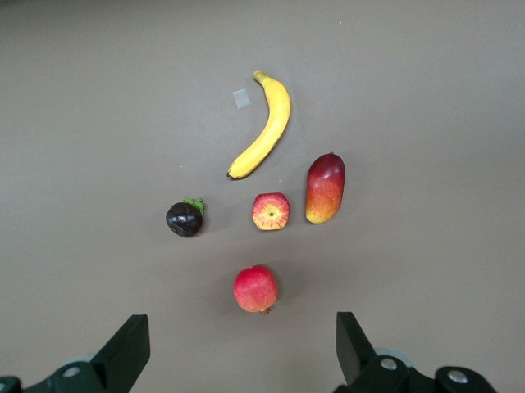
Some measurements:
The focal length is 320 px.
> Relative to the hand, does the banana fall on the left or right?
Left.
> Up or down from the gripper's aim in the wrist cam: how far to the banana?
Up by 9.0 cm.
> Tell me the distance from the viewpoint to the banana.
53.6 cm.
